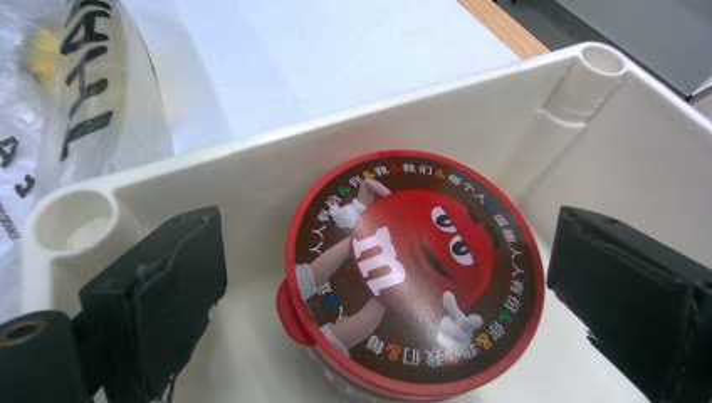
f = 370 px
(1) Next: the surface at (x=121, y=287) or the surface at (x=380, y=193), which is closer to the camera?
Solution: the surface at (x=121, y=287)
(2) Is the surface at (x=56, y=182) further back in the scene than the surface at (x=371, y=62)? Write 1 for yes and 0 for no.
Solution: 0
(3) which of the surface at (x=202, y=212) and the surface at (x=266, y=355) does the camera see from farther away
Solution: the surface at (x=266, y=355)
